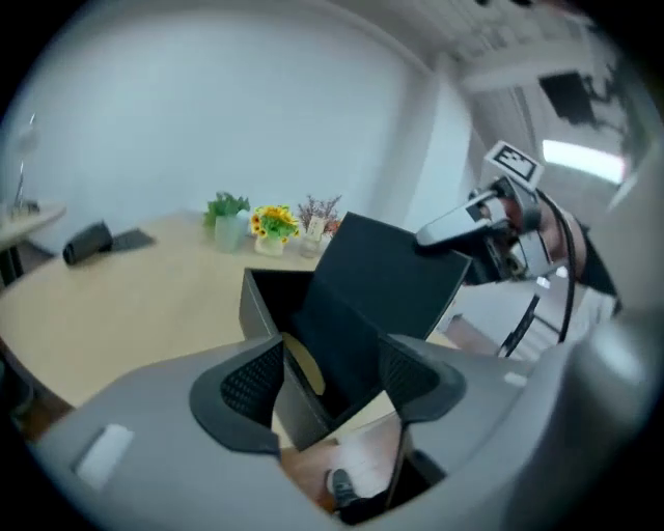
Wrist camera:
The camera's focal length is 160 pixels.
Q1. From the viewpoint of this shot, is the surface at 206,195 under 2m away?
A1. yes

Q2. Estimate depth: the surface at 372,160.
A2. about 1.020m

Q3. I want to know how far the surface at 310,135 is from the camera.
A3. about 0.820m

